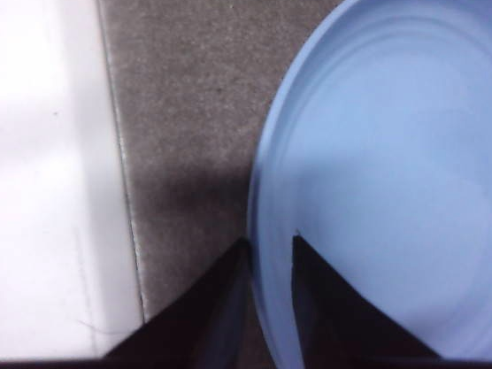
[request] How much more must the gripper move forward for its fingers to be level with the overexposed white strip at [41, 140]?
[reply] approximately 1.8 cm
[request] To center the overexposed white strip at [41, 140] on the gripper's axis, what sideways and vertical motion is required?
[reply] left: 7.4 cm; up: 3.0 cm
